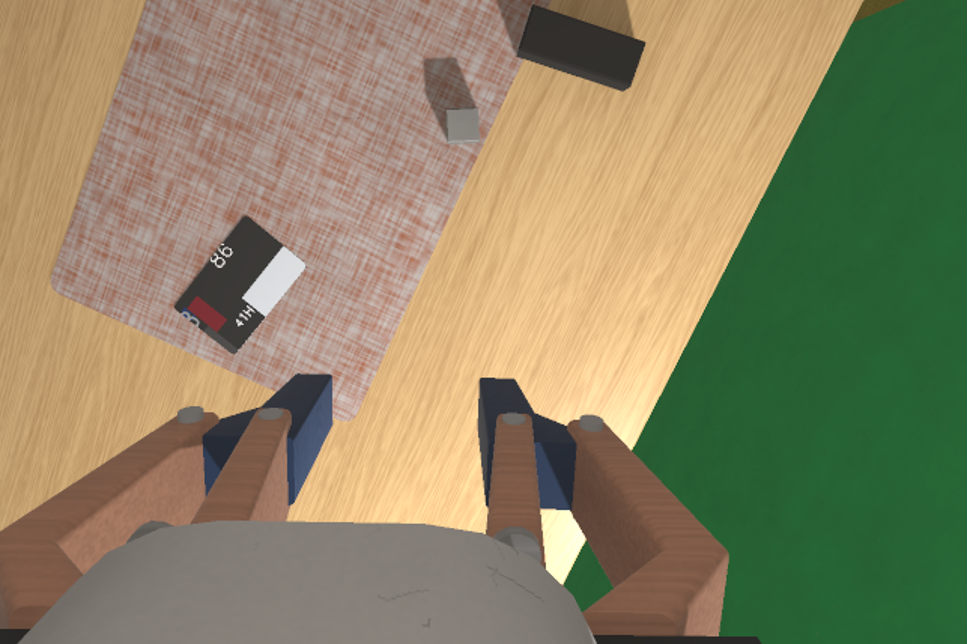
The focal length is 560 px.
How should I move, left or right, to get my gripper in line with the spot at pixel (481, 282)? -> right
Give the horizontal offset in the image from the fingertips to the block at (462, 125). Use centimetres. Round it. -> right 2 centimetres
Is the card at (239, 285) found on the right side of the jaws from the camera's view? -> nope
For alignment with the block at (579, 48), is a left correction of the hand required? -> nope
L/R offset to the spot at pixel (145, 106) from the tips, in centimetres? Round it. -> left 19 centimetres
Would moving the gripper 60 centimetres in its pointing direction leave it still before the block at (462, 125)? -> nope
